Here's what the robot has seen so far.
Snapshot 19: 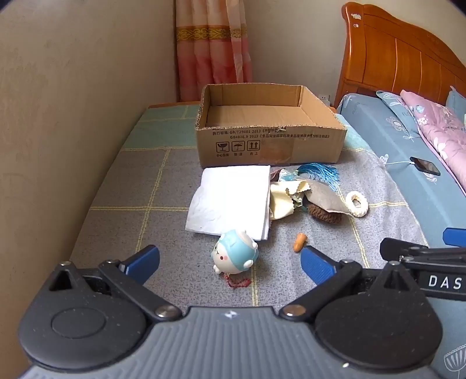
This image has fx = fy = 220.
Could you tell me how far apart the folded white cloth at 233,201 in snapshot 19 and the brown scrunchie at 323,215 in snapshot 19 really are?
The Euclidean distance from the folded white cloth at 233,201 in snapshot 19 to the brown scrunchie at 323,215 in snapshot 19 measures 0.121 m.

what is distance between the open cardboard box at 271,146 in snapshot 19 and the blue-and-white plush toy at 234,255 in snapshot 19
Between the open cardboard box at 271,146 in snapshot 19 and the blue-and-white plush toy at 234,255 in snapshot 19, the distance is 0.197 m.

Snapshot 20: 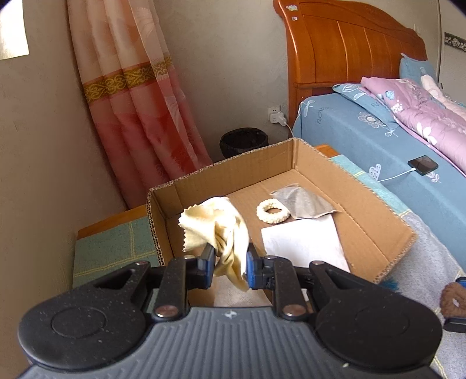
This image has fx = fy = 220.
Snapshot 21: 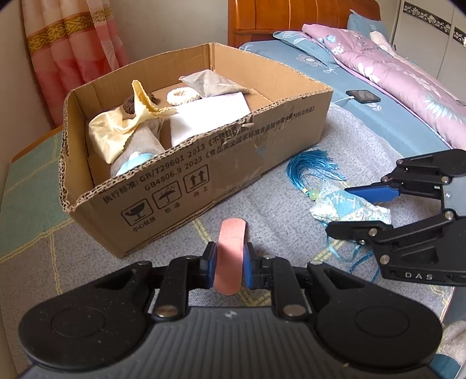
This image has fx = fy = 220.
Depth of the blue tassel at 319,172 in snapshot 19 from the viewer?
Looking through the camera, the blue tassel at 319,172 in snapshot 19 is about 0.359 m away.

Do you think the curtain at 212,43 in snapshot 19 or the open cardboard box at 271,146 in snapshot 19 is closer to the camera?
Comparing the curtain at 212,43 in snapshot 19 with the open cardboard box at 271,146 in snapshot 19, the nearer to the camera is the open cardboard box.

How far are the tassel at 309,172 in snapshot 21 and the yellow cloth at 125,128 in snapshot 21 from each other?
The 3D distance between the tassel at 309,172 in snapshot 21 and the yellow cloth at 125,128 in snapshot 21 comes to 0.193 m.

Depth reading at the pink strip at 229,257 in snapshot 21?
The pink strip at 229,257 in snapshot 21 is at a depth of 0.155 m.

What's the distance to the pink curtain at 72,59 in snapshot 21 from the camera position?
The distance from the camera to the pink curtain at 72,59 in snapshot 21 is 0.444 m.

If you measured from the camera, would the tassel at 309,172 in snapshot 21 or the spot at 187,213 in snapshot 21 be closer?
Out of the tassel at 309,172 in snapshot 21 and the spot at 187,213 in snapshot 21, closest to the camera is the spot at 187,213 in snapshot 21.

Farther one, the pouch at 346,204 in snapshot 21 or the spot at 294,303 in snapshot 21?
Between the pouch at 346,204 in snapshot 21 and the spot at 294,303 in snapshot 21, the more distant from the lens is the pouch at 346,204 in snapshot 21.

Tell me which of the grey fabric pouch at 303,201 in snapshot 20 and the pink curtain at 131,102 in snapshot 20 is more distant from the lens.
Of the grey fabric pouch at 303,201 in snapshot 20 and the pink curtain at 131,102 in snapshot 20, the more remote from the camera is the pink curtain.

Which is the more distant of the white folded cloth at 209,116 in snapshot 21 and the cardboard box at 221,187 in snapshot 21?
Between the white folded cloth at 209,116 in snapshot 21 and the cardboard box at 221,187 in snapshot 21, the object deeper in the scene is the white folded cloth.

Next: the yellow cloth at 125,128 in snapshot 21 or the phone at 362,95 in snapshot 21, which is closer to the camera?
In the comparison between the yellow cloth at 125,128 in snapshot 21 and the phone at 362,95 in snapshot 21, the closer to the camera is the yellow cloth.

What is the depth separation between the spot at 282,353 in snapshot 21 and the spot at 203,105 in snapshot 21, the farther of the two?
The depth offset of the spot at 203,105 in snapshot 21 relative to the spot at 282,353 in snapshot 21 is 0.208 m.

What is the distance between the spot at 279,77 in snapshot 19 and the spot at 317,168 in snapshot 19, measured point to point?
The distance separating the spot at 279,77 in snapshot 19 and the spot at 317,168 in snapshot 19 is roughly 1.111 m.

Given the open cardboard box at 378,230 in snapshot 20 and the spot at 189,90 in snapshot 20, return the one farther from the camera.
Between the spot at 189,90 in snapshot 20 and the open cardboard box at 378,230 in snapshot 20, the one that lies farther from the camera is the spot at 189,90 in snapshot 20.

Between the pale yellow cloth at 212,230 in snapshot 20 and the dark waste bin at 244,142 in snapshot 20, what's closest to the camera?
Comparing the pale yellow cloth at 212,230 in snapshot 20 and the dark waste bin at 244,142 in snapshot 20, the smaller distance from the camera belongs to the pale yellow cloth.

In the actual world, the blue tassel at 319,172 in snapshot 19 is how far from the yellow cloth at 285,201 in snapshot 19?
The blue tassel at 319,172 in snapshot 19 and the yellow cloth at 285,201 in snapshot 19 sit about 0.125 m from each other.

